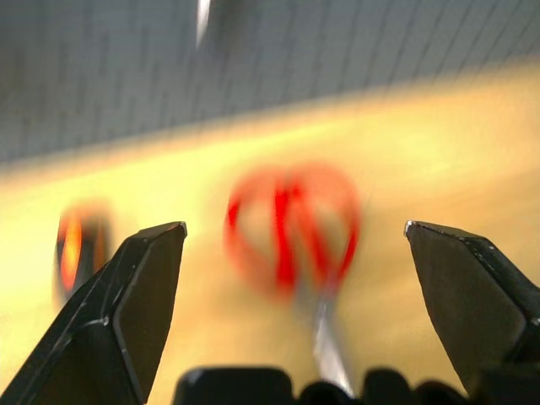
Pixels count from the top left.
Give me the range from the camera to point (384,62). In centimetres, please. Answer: 27.5
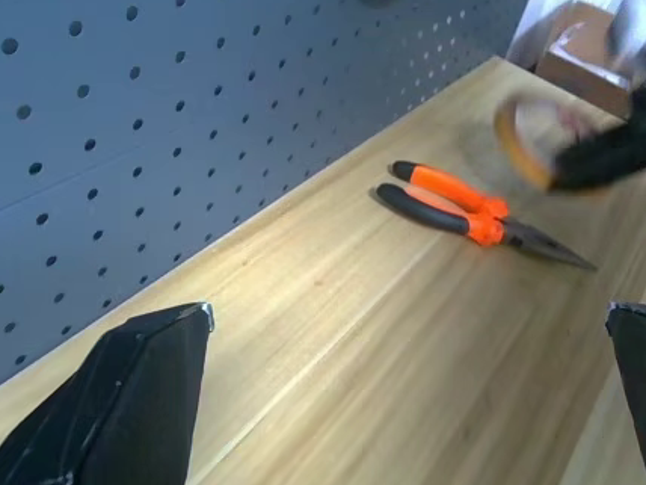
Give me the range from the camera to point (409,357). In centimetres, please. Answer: 32.9
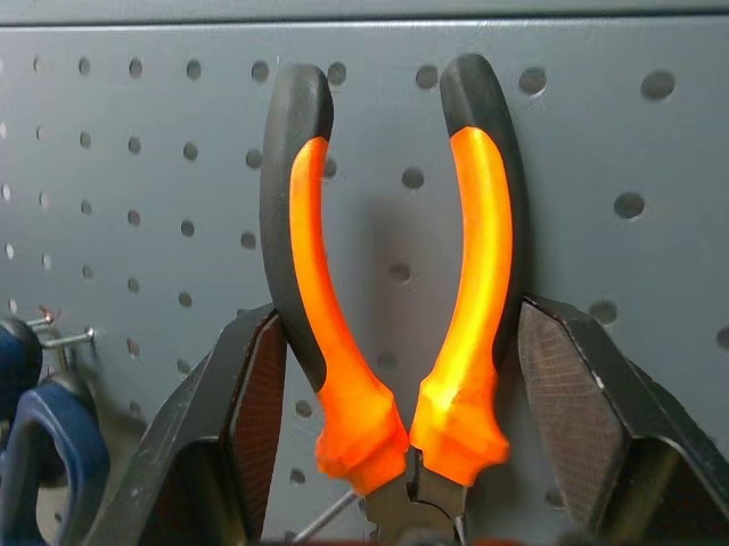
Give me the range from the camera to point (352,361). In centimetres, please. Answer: 9.0
